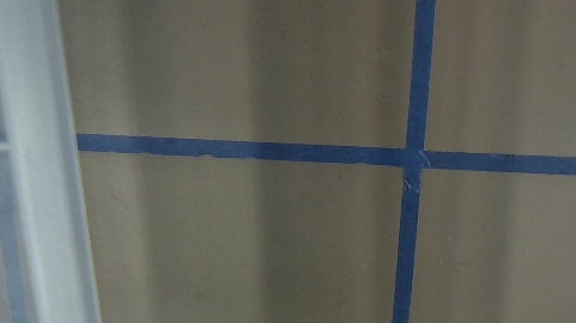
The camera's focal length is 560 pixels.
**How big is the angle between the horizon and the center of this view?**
~75°

